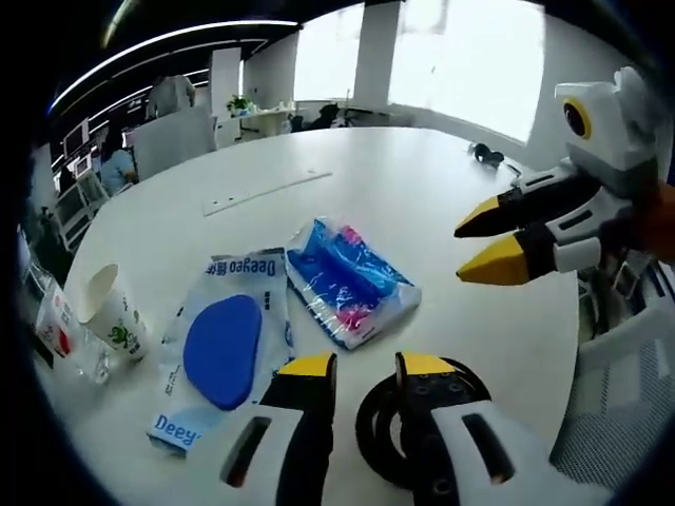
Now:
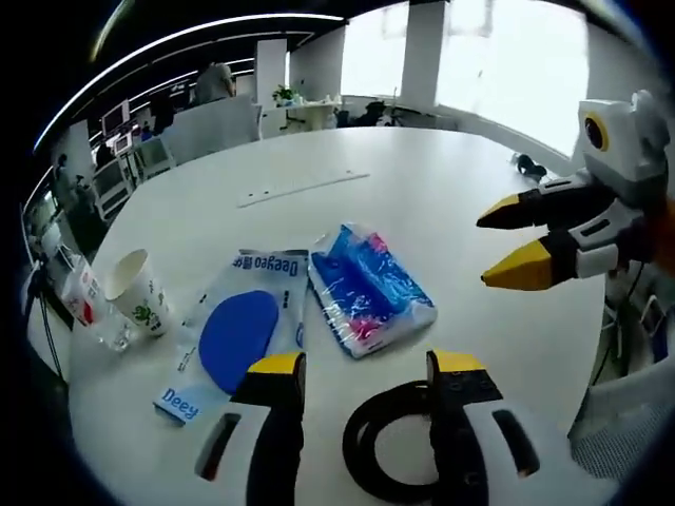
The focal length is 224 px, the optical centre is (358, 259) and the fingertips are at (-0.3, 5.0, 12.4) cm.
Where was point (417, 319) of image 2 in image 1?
[404, 302]
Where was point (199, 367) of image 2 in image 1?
[188, 386]
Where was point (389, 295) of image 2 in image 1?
[375, 280]
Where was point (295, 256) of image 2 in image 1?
[272, 255]
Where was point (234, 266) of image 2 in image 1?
[208, 273]
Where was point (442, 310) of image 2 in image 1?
[424, 292]
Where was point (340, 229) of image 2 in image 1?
[313, 223]
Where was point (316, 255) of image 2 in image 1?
[292, 253]
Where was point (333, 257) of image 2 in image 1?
[309, 253]
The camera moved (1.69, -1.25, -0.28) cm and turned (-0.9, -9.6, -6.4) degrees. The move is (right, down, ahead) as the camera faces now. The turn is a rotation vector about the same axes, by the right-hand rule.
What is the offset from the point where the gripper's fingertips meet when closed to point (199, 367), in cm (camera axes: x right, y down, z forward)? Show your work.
In image 1: (188, 386)
Lens distortion: too large to triangulate
Depth ≈ 14.9 cm
Right of the camera ≈ -14.7 cm
Down from the camera ≈ 9.9 cm
From the fingertips = (right, down, depth) - fingertips = (-14.7, 9.9, 14.9) - (-0.3, 5.0, 12.4) = (-14.4, 4.9, 2.5) cm
Between the fingers? no
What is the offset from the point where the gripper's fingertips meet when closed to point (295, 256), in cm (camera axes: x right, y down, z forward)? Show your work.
In image 1: (272, 255)
Lens distortion: too large to triangulate
Depth ≈ 23.9 cm
Right of the camera ≈ -6.9 cm
Down from the camera ≈ -0.3 cm
From the fingertips = (right, down, depth) - fingertips = (-6.9, -0.3, 23.9) - (-0.3, 5.0, 12.4) = (-6.6, -5.3, 11.5) cm
Between the fingers? no
